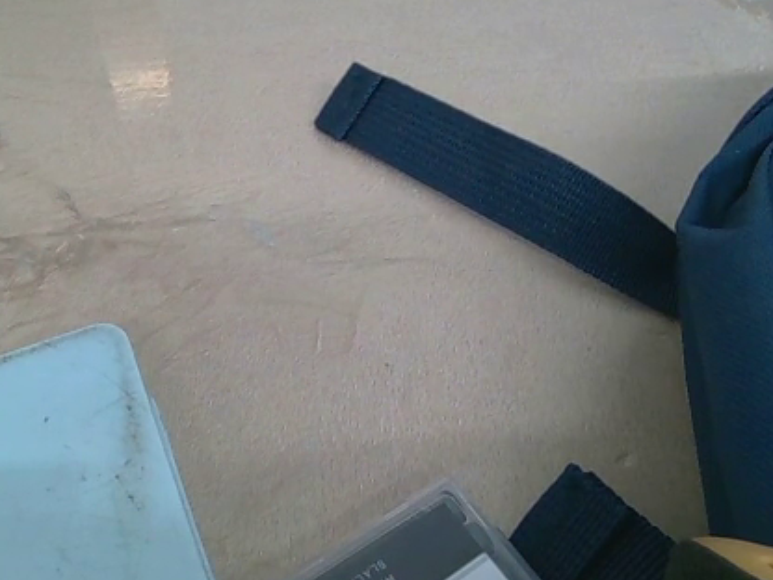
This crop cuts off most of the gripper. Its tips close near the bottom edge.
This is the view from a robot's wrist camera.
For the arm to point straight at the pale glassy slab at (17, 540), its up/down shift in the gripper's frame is 2.6 cm down.
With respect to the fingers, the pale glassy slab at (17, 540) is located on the left.
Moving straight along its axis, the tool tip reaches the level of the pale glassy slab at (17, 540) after 3.4 cm.
